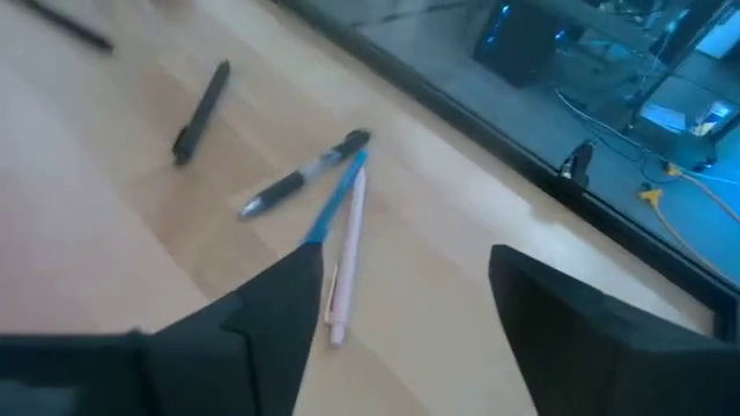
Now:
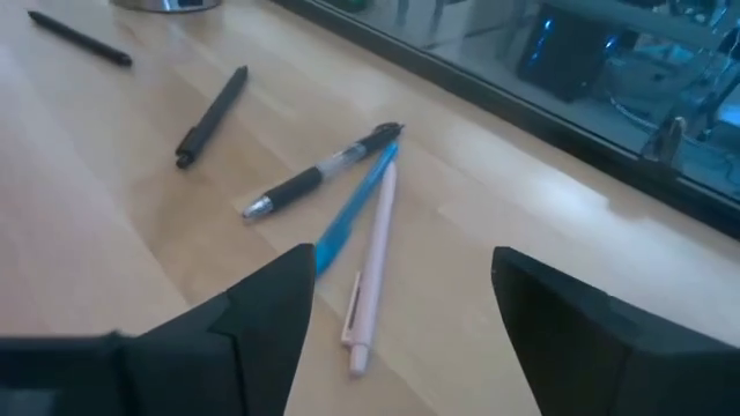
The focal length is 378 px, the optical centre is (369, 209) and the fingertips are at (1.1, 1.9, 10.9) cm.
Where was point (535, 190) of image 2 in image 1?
[476, 194]
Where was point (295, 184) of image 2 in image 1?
[282, 186]
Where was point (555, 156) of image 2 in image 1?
[493, 165]
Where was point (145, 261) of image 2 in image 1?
[159, 254]
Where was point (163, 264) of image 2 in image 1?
[174, 256]
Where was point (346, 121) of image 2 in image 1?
[320, 123]
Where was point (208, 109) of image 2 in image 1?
[197, 108]
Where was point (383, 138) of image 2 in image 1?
[354, 144]
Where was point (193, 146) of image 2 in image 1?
[188, 146]
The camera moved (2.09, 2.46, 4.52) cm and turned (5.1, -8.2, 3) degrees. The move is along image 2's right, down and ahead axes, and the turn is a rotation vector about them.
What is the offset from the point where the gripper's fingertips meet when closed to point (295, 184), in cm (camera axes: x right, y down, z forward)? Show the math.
Same point in image 1: (282, 186)
Lens distortion: small
Corrected for the turn = (282, 186) rotated by (-5.1, 8.2, -3) degrees = (337, 223)
Parallax in x = 337 - 295 = 42 px
Pixels from centre = 337 - 369 = -32 px
Depth = (focal length × move right - pixels from centre × move ahead) / parallax = (378 × 2.09 - (-32) × 4.52) / 42 = (790.02 - (-144.64)) / 42 = 934.66 / 42 = 22.3 cm
Right of the camera = (x - centre x) × depth / focal length = (295 - 369) × 22.3 / 378 = -4.4 cm
Down from the camera = (y - centre y) × depth / focal length = (184 - 209) × 22.3 / 378 = -1.5 cm
From the fingertips = (right, down, depth) - fingertips = (-4.4, -1.5, 22.3) - (1.1, 1.9, 10.9) = (-5.5, -3.4, 11.4) cm
Would the fingertips close on that exact spot? no
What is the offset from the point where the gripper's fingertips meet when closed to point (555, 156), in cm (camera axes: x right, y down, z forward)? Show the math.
Same point in image 1: (493, 165)
Lens distortion: small
Corrected for the turn = (493, 165) rotated by (-5.1, 8.2, -3) degrees = (553, 189)
Parallax in y = 189 - 156 = 33 px
Pixels from centre = 189 - 209 = -20 px
Depth = (focal length × move down - pixels from centre × move ahead) / parallax = (378 × 2.46 - (-20) × 4.52) / 33 = (929.88 - (-90.4)) / 33 = 1020.28 / 33 = 30.9 cm
Right of the camera ≈ 15.4 cm
Down from the camera ≈ -4.4 cm
From the fingertips = (right, down, depth) - fingertips = (15.4, -4.4, 30.9) - (1.1, 1.9, 10.9) = (14.3, -6.3, 20.0) cm
Would the fingertips close on that exact spot? no
